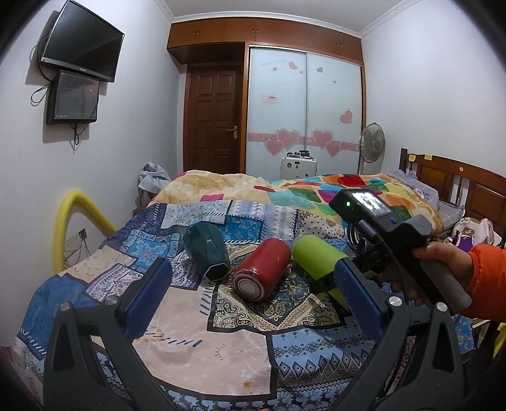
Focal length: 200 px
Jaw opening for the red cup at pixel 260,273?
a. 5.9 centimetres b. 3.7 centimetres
a. 5.9 centimetres

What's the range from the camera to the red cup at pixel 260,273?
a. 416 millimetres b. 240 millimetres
b. 240 millimetres

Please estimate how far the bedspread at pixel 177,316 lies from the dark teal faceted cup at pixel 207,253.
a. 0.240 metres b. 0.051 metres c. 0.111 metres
c. 0.111 metres

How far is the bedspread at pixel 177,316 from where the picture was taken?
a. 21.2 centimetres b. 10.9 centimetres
a. 21.2 centimetres

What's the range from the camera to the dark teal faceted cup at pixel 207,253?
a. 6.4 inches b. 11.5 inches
b. 11.5 inches

